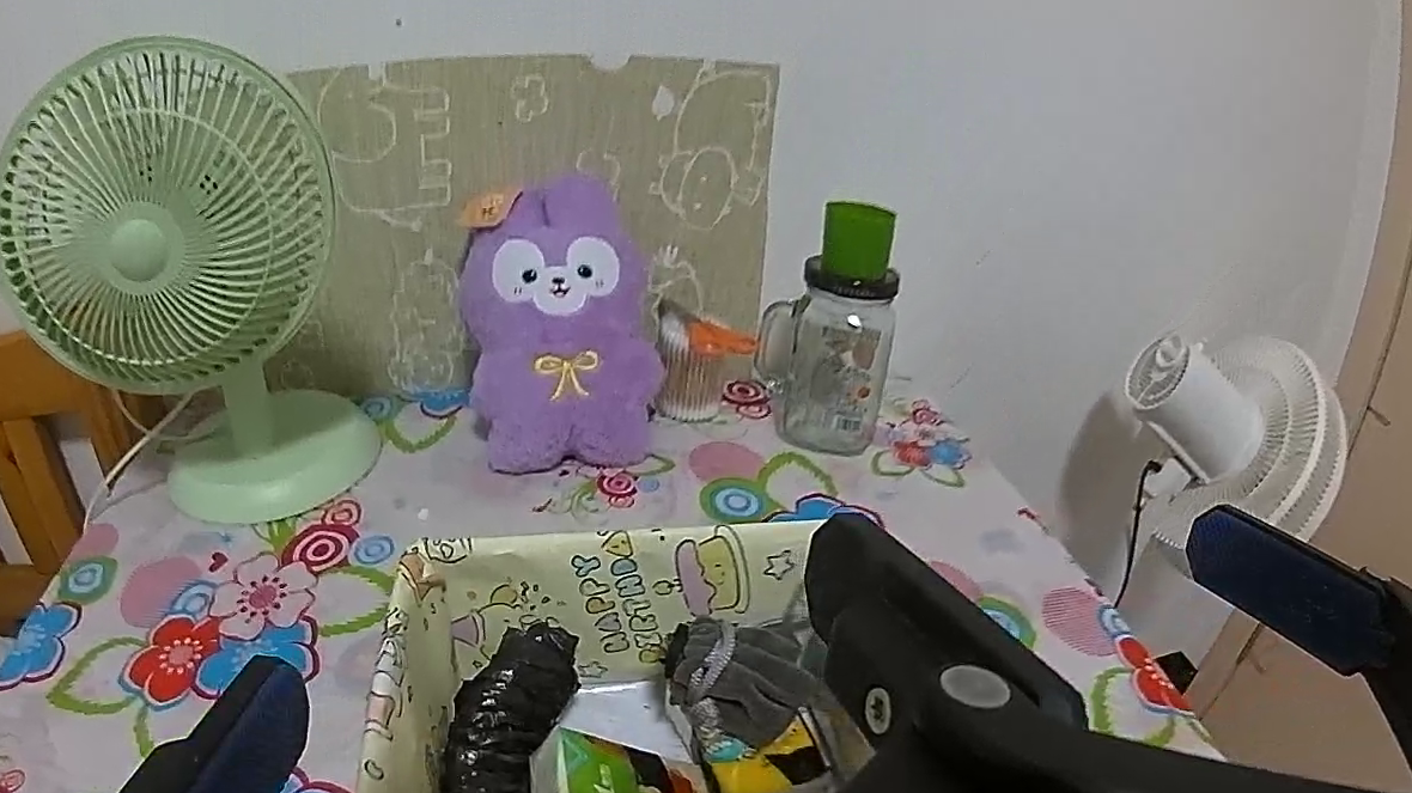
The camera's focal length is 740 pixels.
> Working rightmost-first in the camera view, which should be grasped before the other, the grey pouch or the green desk fan?
the grey pouch
> Of the green lid and the green desk fan, is the green lid the one that isn't nearer the camera?
yes
> In a mirrored copy of this image, which would be further left, the green desk fan or the green lid?
the green lid
> If the green lid slides right in the image, does the sideways gap between it and the purple plush toy get smaller?
no
> With a gradient filter shading the lower part of the frame, which of the purple plush toy or the grey pouch receives heavier shading?
the grey pouch
> In a depth map from this camera where larger values mean farther, would the green desk fan have a larger value than the green lid?
no
